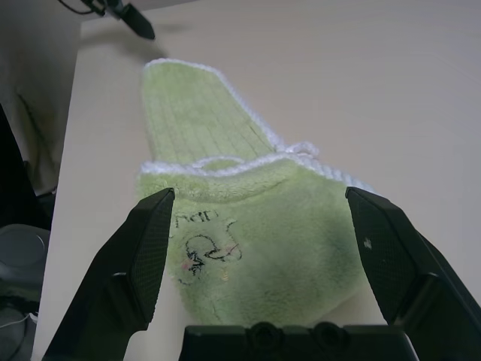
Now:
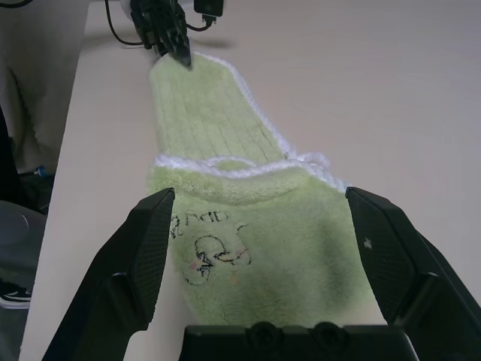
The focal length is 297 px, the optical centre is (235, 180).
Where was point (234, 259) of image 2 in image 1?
[224, 256]
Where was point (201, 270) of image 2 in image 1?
[192, 269]
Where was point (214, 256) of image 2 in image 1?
[205, 255]
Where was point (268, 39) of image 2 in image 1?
[254, 34]
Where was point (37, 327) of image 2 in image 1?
[40, 339]
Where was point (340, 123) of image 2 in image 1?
[330, 109]
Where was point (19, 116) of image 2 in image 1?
[32, 140]
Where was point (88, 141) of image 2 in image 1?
[83, 156]
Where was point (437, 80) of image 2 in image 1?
[430, 52]
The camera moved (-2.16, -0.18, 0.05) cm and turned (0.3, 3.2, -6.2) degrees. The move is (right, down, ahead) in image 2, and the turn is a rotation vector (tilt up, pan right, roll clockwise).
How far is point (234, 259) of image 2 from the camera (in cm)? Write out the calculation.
Same point in image 1: (224, 256)
Lens distortion: small
Corrected for the turn = (224, 256) rotated by (-0.3, -3.2, 6.2) degrees = (199, 255)
Shift in x = 199 - 234 = -35 px
Pixels from centre = 199 - 235 = -36 px
Depth = (focal length * move right - pixels from centre * move ahead) / shift = (297 * (-2.16) - (-36) * 0.05) / (-35) = (-641.52 - (-1.8)) / (-35) = -639.72 / (-35) = 18.3 cm
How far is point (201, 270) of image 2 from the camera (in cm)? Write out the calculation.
Same point in image 1: (192, 269)
Lens distortion: small
Corrected for the turn = (192, 269) rotated by (-0.3, -3.2, 6.2) degrees = (165, 266)
Shift in x = 165 - 201 = -36 px
Pixels from centre = 165 - 235 = -70 px
Depth = (focal length * move right - pixels from centre * move ahead) / shift = (297 * (-2.16) - (-70) * 0.05) / (-36) = (-641.52 - (-3.5)) / (-36) = -638.02 / (-36) = 17.7 cm
